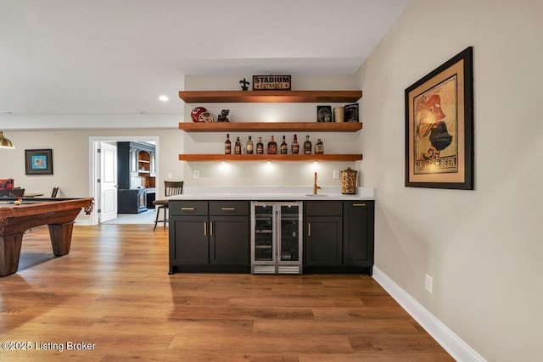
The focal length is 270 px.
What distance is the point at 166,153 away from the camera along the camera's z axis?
621cm

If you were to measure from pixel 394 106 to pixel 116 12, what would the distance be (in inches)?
102

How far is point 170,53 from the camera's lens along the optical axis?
307 centimetres

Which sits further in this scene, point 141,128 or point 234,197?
point 141,128

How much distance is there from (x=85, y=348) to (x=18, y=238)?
228 centimetres

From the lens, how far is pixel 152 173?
10352mm

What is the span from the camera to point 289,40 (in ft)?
9.05

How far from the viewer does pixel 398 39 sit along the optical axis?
2.42 metres

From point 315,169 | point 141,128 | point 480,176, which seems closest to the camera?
point 480,176

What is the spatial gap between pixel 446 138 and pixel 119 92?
4.78 meters

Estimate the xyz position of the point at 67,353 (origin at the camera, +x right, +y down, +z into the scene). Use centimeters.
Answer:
(-130, 110, 172)

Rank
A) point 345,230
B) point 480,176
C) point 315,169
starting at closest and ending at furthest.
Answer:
point 480,176
point 345,230
point 315,169

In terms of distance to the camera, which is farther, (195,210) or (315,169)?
(315,169)

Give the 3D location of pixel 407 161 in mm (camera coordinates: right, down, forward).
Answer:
(1137, -163, 2246)

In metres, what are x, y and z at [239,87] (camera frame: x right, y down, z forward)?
(-0.43, -1.26, 3.63)

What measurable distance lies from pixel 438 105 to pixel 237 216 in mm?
2181

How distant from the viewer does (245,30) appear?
8.52 ft

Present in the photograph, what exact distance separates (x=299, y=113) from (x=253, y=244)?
187 centimetres

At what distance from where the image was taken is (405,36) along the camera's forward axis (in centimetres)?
229

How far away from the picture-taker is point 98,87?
428cm

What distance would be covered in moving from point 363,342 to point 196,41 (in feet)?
10.0

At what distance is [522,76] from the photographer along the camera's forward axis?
4.12ft

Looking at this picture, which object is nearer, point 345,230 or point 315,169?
point 345,230
